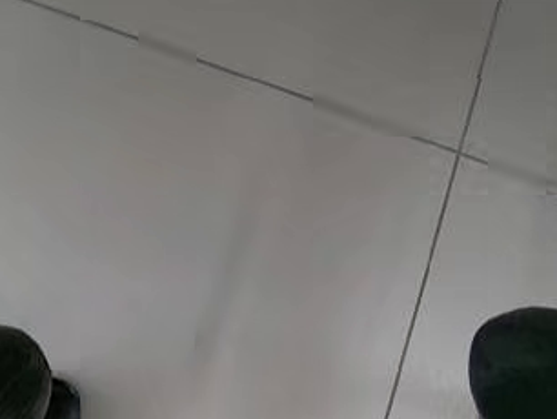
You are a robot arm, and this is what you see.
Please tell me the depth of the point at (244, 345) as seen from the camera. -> The camera is 637 mm from the point at (244, 345).
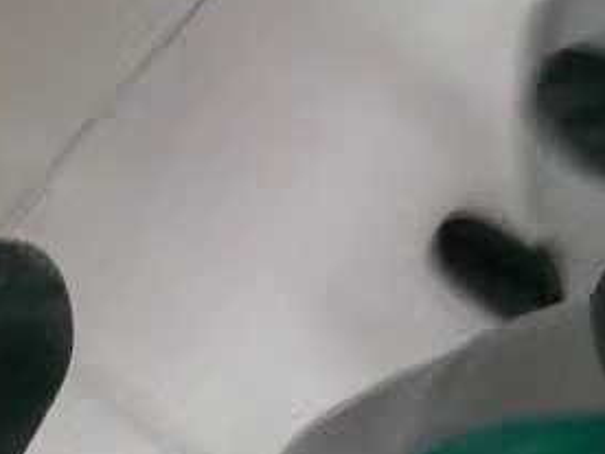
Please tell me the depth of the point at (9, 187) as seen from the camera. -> The camera is 772 mm from the point at (9, 187).
